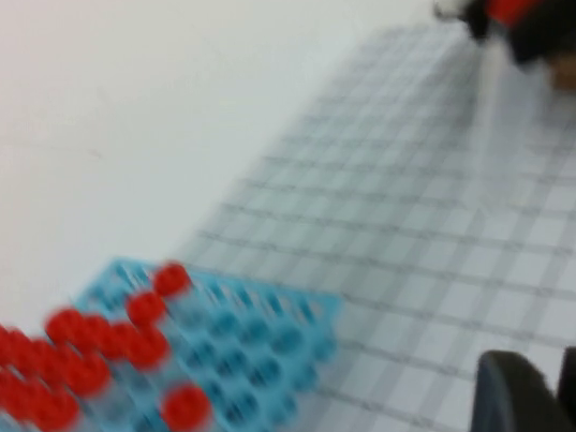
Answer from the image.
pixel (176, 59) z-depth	74.7 cm
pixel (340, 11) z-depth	102.5 cm
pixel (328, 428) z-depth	49.4 cm
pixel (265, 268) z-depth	68.8 cm
